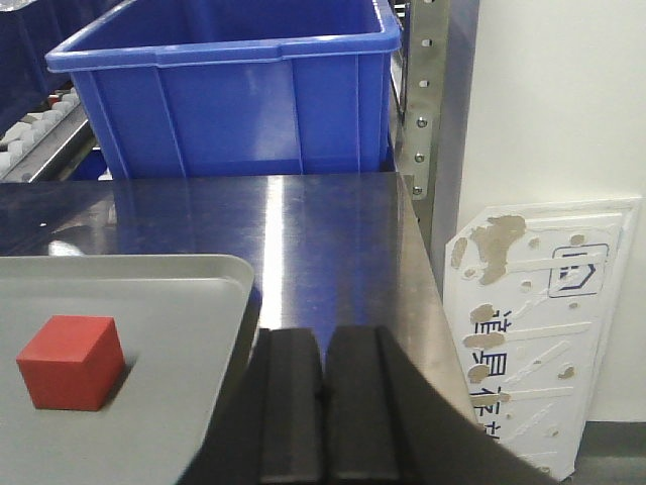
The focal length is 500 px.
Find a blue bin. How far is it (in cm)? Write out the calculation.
Pixel: (196, 88)
Endpoints: (78, 88), (388, 88)
Size in the image = 388 - 78 = 310 px
True size ~ 31.4 cm
Distance = focal length * true size / size in the image = 500 * 31.4 / 310 = 50.6 cm
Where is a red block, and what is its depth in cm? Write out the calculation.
Pixel: (71, 364)
Endpoints: (69, 409), (71, 317)
Size in the image = sqrt((71 - 69)**2 + (409 - 317)**2) = 92 px
True size ~ 4.8 cm
Distance = focal length * true size / size in the image = 500 * 4.8 / 92 = 26.1 cm
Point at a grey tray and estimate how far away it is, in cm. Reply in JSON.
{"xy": [176, 307], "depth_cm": 34.7}
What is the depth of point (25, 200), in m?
0.537
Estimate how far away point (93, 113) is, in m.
0.522
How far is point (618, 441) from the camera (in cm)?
109.9
